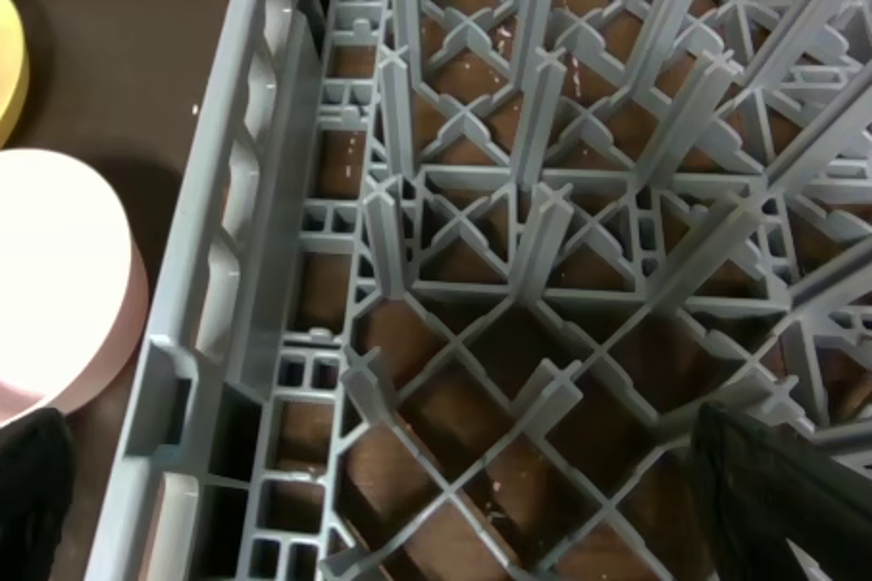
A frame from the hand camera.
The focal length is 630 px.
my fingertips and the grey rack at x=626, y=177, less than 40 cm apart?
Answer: Yes
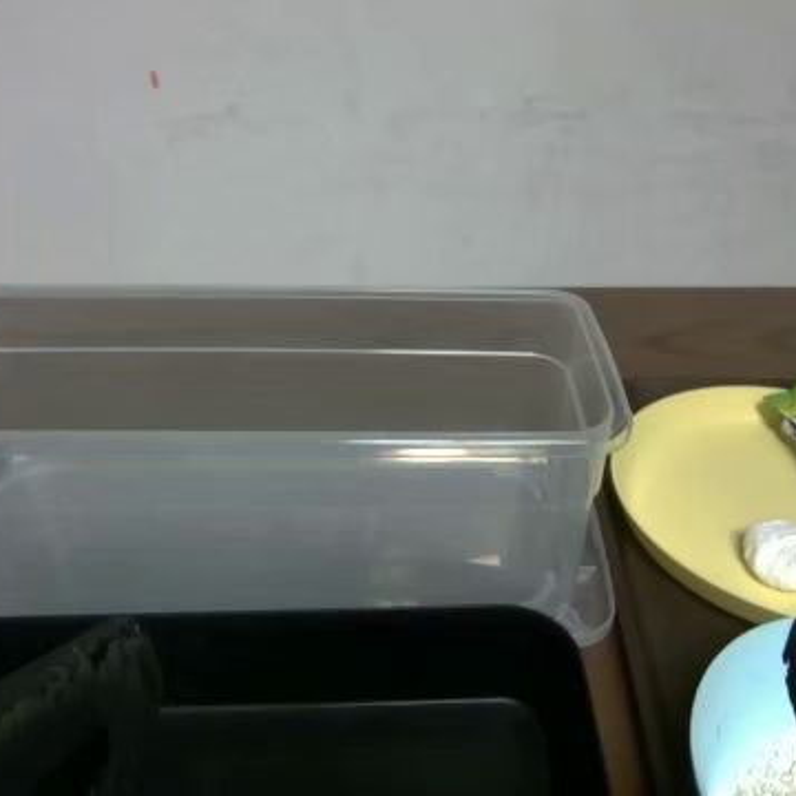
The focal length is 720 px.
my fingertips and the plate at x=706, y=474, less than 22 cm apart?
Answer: No
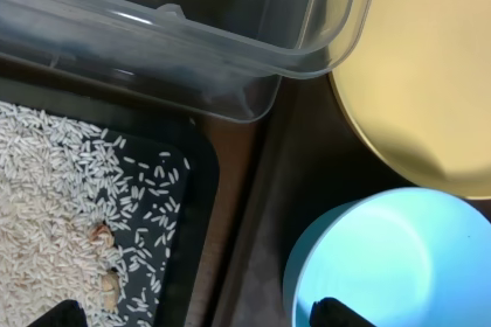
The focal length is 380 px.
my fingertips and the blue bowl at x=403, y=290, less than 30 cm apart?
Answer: Yes
